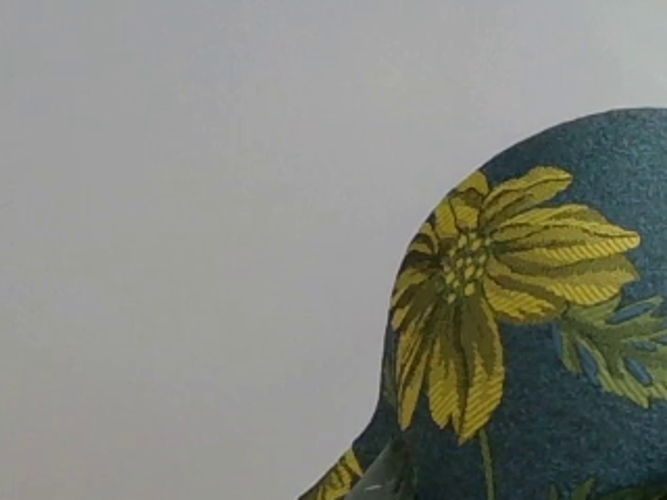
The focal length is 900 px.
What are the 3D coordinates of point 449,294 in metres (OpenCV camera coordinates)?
(0.014, 0.005, 0.108)

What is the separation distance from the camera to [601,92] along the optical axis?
76.7cm

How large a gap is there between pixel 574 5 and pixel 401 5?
15.7 cm

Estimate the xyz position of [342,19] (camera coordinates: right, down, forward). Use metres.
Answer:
(0.010, -0.150, 0.626)

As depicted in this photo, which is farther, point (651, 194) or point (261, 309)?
point (261, 309)

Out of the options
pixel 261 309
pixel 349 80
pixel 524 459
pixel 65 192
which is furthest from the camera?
pixel 261 309

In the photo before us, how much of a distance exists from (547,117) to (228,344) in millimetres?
319

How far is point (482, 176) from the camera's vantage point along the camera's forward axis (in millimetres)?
118

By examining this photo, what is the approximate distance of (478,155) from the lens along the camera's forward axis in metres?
0.739

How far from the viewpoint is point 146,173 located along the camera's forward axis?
618 millimetres

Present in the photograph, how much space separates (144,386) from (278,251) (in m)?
0.141

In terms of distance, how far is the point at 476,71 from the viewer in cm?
69.7

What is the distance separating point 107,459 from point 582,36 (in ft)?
1.634

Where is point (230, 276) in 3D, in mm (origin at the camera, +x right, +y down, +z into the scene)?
(-71, 21, 684)

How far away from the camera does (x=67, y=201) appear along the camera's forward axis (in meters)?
0.603

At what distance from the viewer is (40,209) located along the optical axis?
596 millimetres

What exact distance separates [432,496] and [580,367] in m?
0.026

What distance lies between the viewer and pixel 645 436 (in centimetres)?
8.4

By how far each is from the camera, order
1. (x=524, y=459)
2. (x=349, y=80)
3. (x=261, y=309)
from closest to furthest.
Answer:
(x=524, y=459) → (x=349, y=80) → (x=261, y=309)

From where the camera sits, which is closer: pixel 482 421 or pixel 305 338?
pixel 482 421

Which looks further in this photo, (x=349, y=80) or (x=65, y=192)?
(x=349, y=80)

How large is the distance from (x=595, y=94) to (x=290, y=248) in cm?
29.4

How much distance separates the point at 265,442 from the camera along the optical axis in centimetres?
78.3
